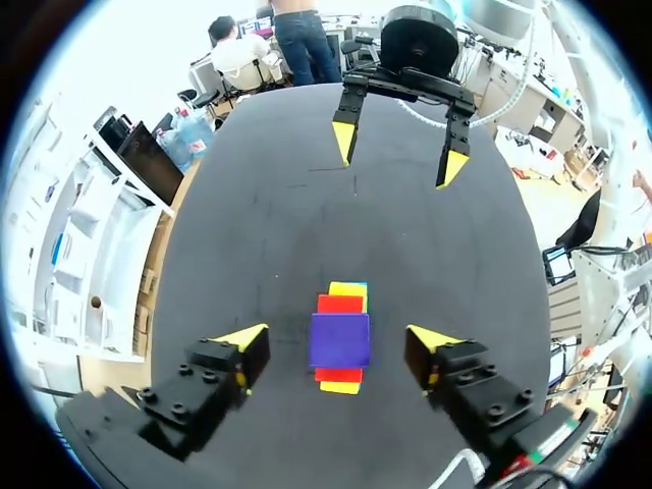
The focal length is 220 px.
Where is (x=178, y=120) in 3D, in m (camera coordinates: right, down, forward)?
(-1.373, -1.123, 1.237)

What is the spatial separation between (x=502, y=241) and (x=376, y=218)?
21.8 cm

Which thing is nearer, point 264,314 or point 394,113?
point 264,314

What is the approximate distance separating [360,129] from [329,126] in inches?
2.52

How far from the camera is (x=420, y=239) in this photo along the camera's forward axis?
0.934 feet

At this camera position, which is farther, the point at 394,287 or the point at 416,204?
the point at 416,204

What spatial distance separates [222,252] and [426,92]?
341 mm

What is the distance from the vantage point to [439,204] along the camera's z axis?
30.5 cm

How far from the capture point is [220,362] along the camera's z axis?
0.212ft

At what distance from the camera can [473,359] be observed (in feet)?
0.206

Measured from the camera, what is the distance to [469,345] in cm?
7.1

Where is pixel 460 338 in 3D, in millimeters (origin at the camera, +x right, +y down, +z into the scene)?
(162, 116, 227)

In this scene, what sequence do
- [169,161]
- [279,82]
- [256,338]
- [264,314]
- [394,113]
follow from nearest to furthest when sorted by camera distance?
[256,338], [264,314], [394,113], [169,161], [279,82]

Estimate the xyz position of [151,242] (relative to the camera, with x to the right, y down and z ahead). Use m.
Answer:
(-1.436, -0.049, 1.208)

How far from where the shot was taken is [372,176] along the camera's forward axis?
0.332 metres

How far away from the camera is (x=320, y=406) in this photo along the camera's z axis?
0.210 meters

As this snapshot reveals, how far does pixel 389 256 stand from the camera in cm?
28.0

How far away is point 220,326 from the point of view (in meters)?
0.257

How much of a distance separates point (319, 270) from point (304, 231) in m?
0.062

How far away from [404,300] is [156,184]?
1811 mm

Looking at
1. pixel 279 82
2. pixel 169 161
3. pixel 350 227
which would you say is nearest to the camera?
pixel 350 227

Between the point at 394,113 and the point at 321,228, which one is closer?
the point at 321,228

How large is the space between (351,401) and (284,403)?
84mm
